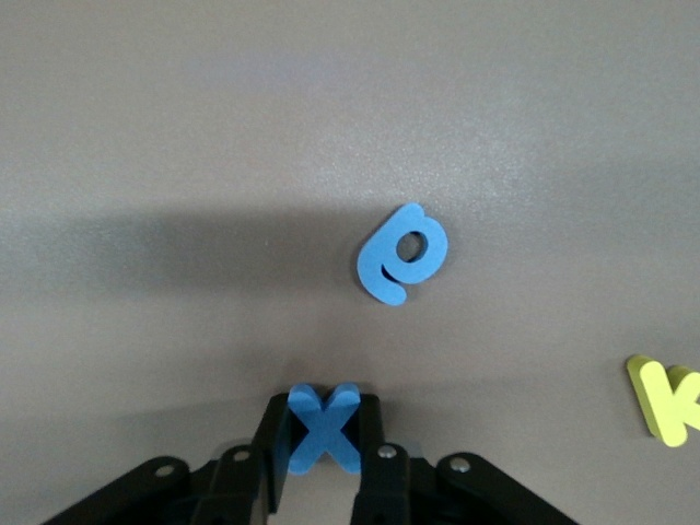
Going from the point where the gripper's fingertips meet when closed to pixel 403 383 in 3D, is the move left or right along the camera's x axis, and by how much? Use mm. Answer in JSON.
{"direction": "right", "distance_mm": 29}

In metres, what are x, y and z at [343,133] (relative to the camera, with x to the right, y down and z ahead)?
(-0.003, -0.045, 0.146)

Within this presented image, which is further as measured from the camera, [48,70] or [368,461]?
[48,70]

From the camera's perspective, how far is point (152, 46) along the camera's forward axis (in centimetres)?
14.3

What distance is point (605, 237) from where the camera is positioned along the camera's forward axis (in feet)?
0.491

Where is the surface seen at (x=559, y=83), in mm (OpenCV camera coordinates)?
(71, -62, 144)

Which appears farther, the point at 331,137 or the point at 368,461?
the point at 331,137

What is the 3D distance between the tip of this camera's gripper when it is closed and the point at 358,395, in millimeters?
24

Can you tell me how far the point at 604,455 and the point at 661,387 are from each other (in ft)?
0.109

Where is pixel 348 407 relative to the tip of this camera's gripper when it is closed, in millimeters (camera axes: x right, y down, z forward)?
(9, -9, -15)

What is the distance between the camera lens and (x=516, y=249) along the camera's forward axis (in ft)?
0.492

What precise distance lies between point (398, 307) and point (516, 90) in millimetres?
86

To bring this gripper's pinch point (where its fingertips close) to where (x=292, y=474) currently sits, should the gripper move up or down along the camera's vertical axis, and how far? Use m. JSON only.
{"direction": "down", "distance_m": 0.019}

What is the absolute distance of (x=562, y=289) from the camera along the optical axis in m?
0.151

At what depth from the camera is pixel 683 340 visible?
0.503 feet

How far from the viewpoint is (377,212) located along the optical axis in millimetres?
149

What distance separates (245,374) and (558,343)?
114 millimetres

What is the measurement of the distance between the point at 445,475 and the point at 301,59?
0.442ft

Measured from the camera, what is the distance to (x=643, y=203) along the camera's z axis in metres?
0.149

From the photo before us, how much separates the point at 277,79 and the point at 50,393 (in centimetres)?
14.0

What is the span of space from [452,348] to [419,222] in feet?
0.157

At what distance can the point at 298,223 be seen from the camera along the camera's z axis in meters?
0.149

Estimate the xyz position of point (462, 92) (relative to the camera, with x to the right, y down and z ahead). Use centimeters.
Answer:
(3.8, -5.9, 14.5)

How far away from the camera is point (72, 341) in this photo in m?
0.152
